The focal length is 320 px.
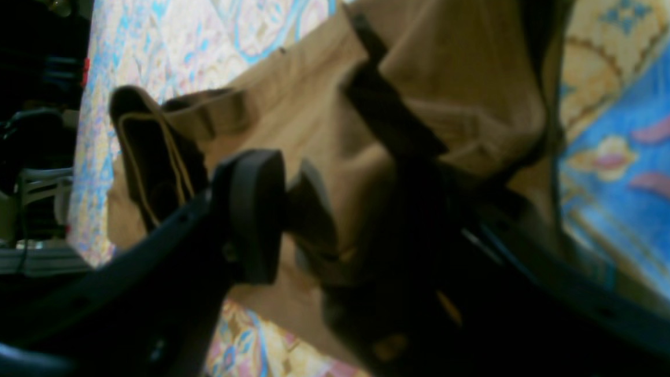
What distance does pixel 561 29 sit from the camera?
10.3 cm

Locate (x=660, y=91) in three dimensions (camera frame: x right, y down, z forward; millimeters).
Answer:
(90, -27, 86)

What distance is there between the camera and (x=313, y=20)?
0.194 m

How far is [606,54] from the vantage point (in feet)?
0.312

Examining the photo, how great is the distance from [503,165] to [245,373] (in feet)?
0.670

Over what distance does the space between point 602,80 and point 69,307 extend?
14.3 centimetres

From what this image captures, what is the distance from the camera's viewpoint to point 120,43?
22.17 inches

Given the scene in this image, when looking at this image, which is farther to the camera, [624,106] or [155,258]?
[624,106]

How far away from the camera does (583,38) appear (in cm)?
9.9

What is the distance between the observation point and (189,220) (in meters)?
0.079

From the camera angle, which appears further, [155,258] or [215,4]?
[215,4]

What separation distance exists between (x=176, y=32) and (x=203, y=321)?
383 mm

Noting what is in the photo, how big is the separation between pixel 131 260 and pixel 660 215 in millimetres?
133

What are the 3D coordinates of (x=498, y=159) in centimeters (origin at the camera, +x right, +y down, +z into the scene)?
(5.0, -0.9, 9.6)

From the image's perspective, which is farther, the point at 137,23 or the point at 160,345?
the point at 137,23

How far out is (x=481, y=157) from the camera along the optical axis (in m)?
0.099

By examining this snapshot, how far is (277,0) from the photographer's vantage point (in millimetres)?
222

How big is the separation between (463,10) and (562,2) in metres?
0.037

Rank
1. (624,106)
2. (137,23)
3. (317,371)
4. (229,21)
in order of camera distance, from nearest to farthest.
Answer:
(624,106), (317,371), (229,21), (137,23)

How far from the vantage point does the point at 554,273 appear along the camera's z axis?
0.061 meters

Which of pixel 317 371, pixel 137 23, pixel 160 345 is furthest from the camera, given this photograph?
pixel 137 23

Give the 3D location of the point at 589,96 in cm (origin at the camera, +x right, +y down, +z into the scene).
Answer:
(7.9, -2.8, 9.7)

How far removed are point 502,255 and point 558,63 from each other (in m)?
0.074
